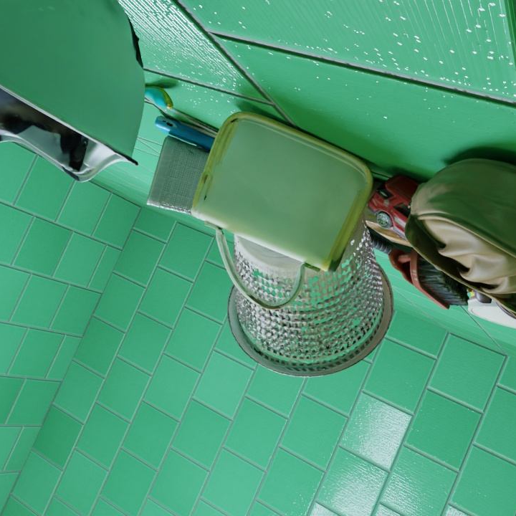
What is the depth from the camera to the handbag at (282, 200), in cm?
67.6
